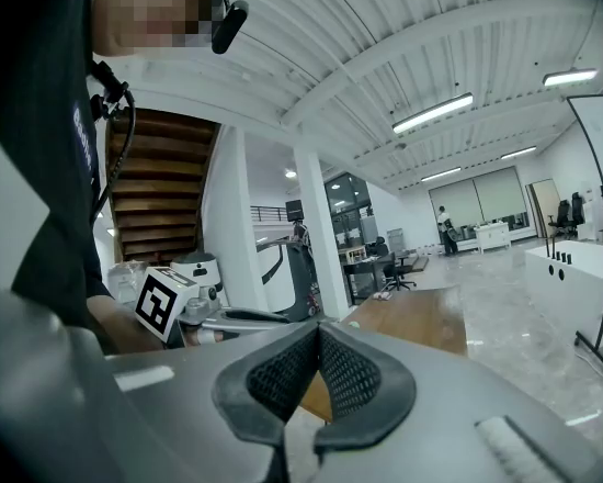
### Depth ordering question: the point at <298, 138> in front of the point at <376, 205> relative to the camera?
Yes

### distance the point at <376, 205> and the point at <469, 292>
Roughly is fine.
4.4 metres

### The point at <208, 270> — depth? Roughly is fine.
1.8 metres

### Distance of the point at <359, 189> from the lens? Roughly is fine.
5.7 metres

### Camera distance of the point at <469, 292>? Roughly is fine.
1.8 metres

